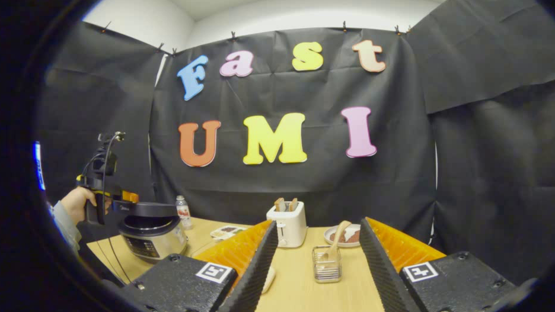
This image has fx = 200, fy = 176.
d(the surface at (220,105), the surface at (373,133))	90.4 cm.
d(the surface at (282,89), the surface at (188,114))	61.4 cm.
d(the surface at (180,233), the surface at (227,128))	71.3 cm.
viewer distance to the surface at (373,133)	90.9 cm.
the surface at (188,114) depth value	109.1 cm.
